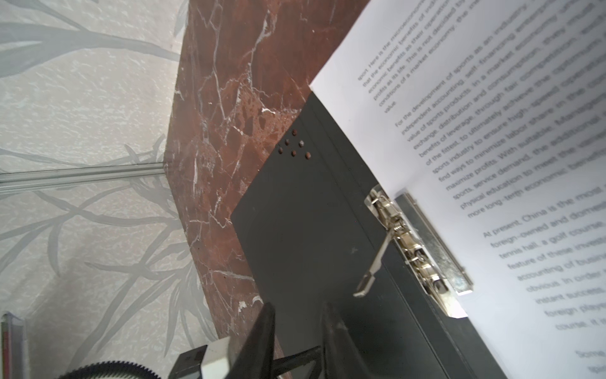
If I nudge the metal clip lever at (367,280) horizontally to increase its separation from the gripper, does it move right or left? right
Which side of the frame should the arm head for if it wants to touch the shiny knurled metal clip: right or left? right
Assuming grippers parked at each side edge of the image and the closer one picks things up, will the left gripper pick up the shiny knurled metal clip? no
